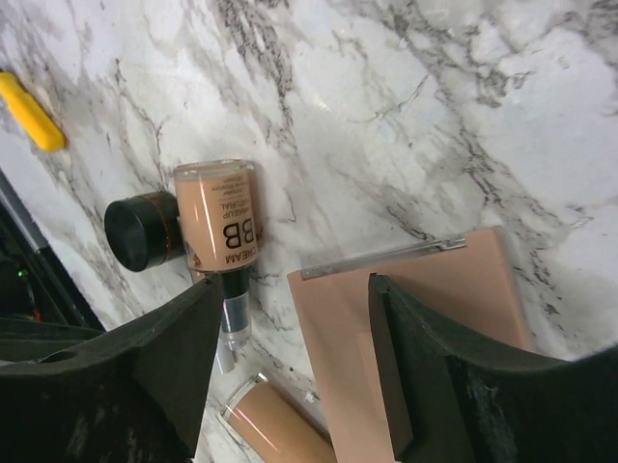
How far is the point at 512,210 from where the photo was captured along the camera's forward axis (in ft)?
0.453

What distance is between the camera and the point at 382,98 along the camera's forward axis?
0.153 meters

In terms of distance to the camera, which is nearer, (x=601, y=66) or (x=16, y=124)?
(x=601, y=66)

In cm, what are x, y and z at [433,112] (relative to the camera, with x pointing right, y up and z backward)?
(4.6, 4.7, -14.4)

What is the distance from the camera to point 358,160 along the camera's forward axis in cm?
16.6

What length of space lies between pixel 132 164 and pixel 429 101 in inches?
7.93

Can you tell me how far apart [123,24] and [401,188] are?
19.6 cm

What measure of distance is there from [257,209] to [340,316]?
75 millimetres

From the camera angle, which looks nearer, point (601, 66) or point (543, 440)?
point (543, 440)

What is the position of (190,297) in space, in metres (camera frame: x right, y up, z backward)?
(-0.037, -0.020, -0.117)

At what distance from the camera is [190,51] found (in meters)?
0.202

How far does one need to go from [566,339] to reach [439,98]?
10.2 centimetres

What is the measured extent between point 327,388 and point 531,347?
0.305 feet

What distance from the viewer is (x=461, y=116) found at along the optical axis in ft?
0.456

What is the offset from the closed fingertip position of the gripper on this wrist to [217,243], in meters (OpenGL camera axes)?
(-0.039, 0.015, -0.032)

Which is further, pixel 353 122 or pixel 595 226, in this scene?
pixel 353 122

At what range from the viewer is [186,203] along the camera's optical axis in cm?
18.1

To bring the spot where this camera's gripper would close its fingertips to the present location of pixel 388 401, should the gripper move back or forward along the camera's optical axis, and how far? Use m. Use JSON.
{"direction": "back", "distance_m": 0.032}

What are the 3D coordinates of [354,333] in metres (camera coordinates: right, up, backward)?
(0.019, -0.044, -0.168)

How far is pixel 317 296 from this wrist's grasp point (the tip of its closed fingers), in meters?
0.031

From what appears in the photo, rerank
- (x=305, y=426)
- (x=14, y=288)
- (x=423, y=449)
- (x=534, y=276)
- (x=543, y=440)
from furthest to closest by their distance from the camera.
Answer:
(x=14, y=288)
(x=305, y=426)
(x=534, y=276)
(x=423, y=449)
(x=543, y=440)

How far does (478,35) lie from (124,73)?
209 mm

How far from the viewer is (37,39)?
0.919 feet

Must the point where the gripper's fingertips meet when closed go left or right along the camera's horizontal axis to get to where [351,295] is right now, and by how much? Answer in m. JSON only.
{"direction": "right", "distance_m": 0.023}

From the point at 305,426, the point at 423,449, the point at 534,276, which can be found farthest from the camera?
the point at 305,426

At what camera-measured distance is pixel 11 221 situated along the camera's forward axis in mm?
396

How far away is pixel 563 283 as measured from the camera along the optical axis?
13.5 centimetres
